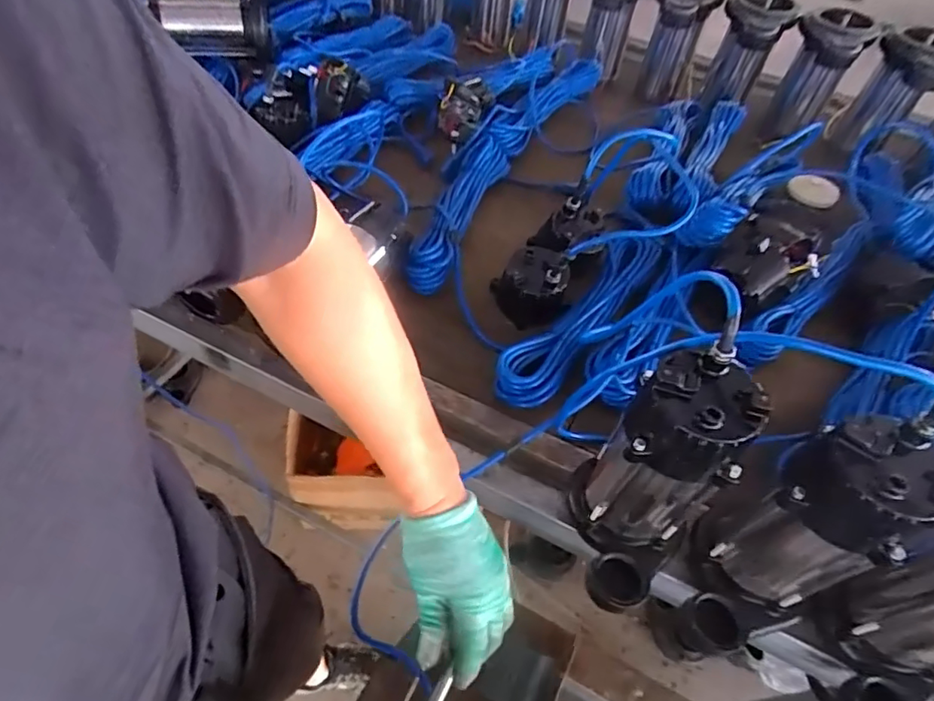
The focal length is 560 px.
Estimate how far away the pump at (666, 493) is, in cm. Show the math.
Edges: (749, 372), (588, 592)
True size: about 24.6 cm
Size in pixels = sqrt((749 - 588)^2 + (592 - 372)^2) = 273 px
Distance from the camera = focal length * true size / size in pixels = 560 * 24.6 / 273 = 50.5 cm
